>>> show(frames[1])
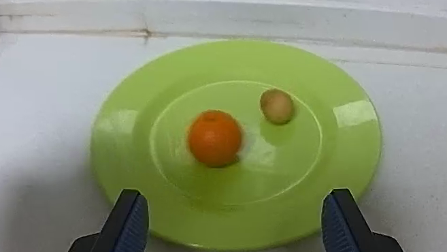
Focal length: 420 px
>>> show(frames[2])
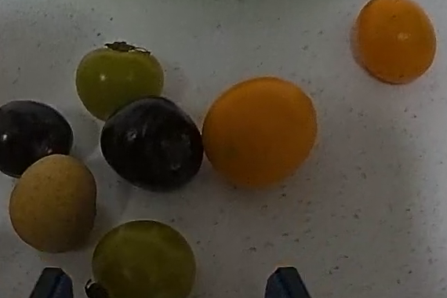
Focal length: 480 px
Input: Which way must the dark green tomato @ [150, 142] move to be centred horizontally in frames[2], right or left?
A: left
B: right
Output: B
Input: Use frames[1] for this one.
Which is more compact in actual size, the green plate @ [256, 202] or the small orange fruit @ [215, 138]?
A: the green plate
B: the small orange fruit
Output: B
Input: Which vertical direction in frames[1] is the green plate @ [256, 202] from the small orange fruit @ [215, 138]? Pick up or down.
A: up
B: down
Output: B
